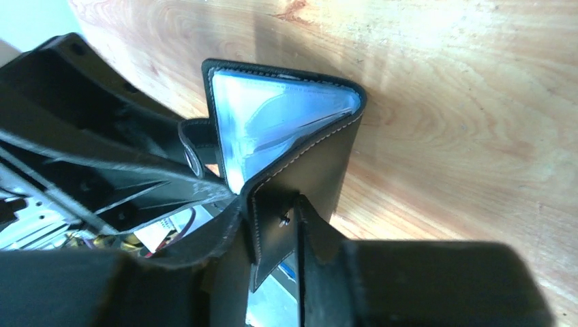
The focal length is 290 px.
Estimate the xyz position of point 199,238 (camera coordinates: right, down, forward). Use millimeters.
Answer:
(-25, 22, 86)

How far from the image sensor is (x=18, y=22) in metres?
0.536

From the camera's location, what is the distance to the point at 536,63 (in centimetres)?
8.3

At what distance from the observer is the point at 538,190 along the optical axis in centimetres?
9.9

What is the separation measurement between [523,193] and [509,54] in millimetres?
50

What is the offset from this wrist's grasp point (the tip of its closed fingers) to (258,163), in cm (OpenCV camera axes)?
(-0.8, -1.7, 0.1)

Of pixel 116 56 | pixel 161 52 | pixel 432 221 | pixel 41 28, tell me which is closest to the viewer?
pixel 432 221

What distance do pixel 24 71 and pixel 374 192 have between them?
0.195 m

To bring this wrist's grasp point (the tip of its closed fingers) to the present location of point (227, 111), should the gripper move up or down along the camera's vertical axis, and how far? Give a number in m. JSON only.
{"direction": "up", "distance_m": 0.044}

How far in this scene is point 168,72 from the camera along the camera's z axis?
0.314 m

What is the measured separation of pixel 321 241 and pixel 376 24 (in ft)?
0.281

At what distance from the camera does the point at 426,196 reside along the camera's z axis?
0.447ft

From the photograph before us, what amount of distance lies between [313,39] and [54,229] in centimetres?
82.2

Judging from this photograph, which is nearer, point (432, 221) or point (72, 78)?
point (432, 221)

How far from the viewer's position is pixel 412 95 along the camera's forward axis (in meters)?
0.117

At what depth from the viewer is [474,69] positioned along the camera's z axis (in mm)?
96

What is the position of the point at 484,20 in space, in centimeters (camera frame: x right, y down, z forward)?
(6.0, -4.3, 8.7)

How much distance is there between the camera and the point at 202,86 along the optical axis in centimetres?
26.5

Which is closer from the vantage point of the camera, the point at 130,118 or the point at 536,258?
the point at 536,258

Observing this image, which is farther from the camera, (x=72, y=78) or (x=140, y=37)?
(x=140, y=37)

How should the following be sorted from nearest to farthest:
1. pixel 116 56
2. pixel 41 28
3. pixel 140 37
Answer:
pixel 140 37 → pixel 116 56 → pixel 41 28

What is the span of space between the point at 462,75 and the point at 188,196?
0.496 feet

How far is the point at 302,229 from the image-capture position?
9.3 cm

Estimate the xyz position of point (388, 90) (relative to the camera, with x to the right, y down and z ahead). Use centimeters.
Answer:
(4.4, -3.0, 12.4)

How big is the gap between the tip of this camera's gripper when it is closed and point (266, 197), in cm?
3.5

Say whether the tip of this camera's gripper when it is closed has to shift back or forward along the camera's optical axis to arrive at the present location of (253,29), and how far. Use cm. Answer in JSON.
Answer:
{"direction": "forward", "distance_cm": 2.2}

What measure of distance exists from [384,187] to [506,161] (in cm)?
6.0
